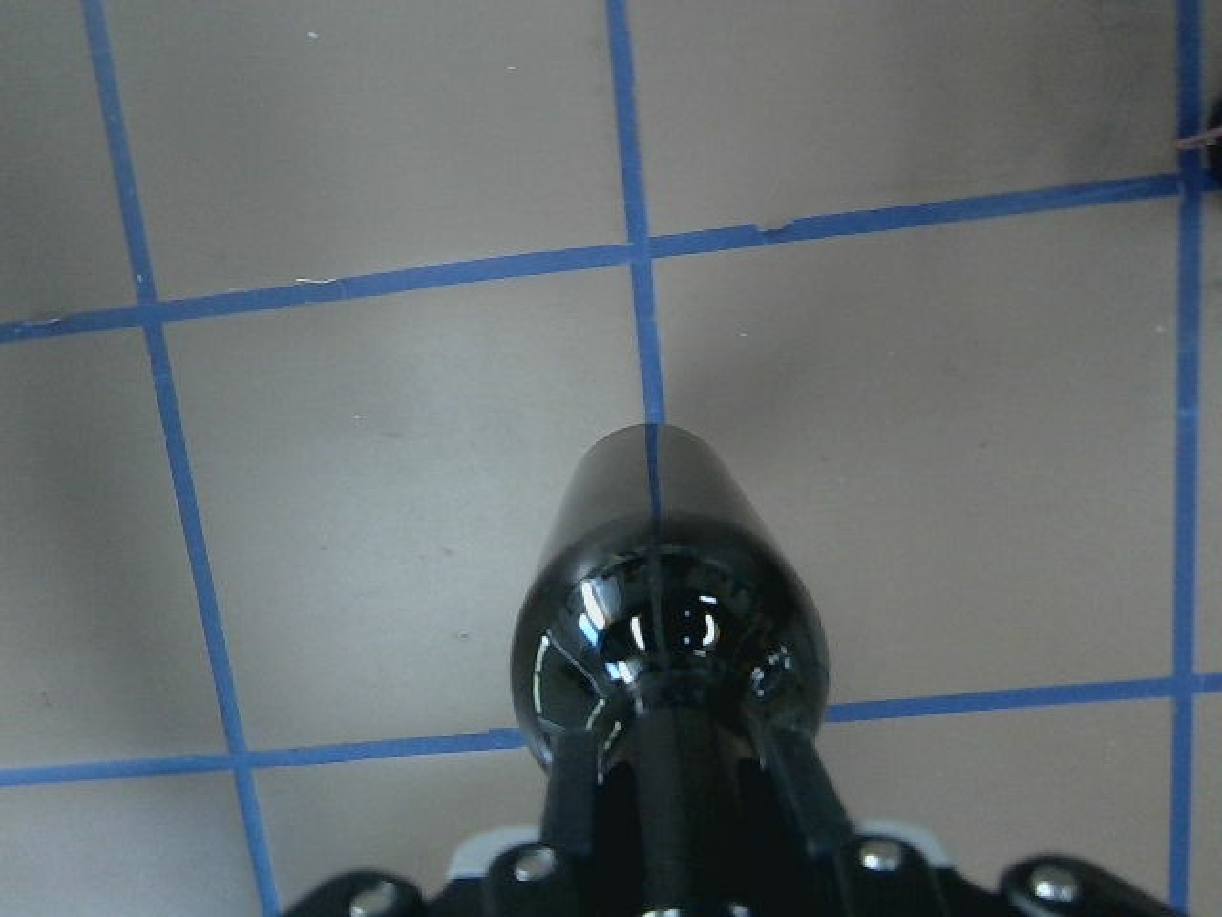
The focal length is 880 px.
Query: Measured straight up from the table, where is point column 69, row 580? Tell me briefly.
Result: Point column 69, row 580 is 0.0in above the table.
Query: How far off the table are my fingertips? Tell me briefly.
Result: The fingertips are 10.8in off the table.
